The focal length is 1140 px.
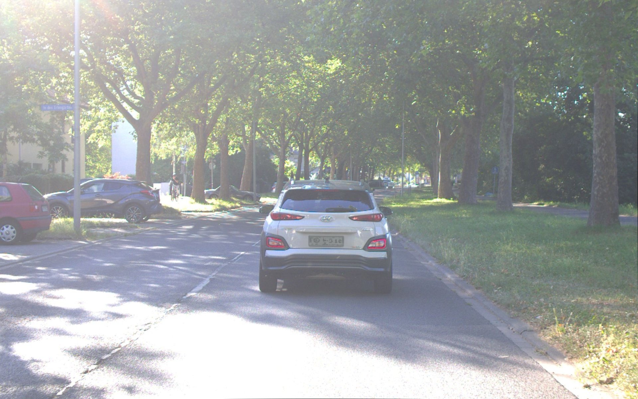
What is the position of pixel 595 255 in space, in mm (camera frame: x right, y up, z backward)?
(4998, -1060, -20383)

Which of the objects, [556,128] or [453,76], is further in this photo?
[556,128]

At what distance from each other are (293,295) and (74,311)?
3.18 m

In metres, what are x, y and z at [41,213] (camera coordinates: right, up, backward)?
(-6.19, -0.41, -25.58)

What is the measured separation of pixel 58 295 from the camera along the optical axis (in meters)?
15.1

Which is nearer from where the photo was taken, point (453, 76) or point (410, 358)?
point (410, 358)

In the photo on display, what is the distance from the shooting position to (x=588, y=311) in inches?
483

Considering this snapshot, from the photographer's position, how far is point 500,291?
1508cm

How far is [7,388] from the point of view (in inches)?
334

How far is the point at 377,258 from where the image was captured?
14.5m

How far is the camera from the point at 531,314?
41.3 ft

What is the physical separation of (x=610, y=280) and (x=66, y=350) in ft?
26.1

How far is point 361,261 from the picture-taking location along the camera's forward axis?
14449 mm

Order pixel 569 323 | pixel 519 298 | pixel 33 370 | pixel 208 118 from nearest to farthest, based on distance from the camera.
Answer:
pixel 33 370
pixel 569 323
pixel 519 298
pixel 208 118

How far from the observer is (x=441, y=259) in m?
22.5

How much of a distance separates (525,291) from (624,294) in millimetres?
1326

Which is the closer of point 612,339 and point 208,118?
point 612,339

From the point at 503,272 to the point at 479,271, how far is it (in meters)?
0.75

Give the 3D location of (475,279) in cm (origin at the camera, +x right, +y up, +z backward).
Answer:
(244, -128, -1756)

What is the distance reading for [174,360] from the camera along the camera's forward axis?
981cm

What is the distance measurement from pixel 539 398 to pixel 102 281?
10121mm

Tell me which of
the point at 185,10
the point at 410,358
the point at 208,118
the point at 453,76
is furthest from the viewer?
the point at 208,118

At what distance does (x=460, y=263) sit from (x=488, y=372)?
11075 mm
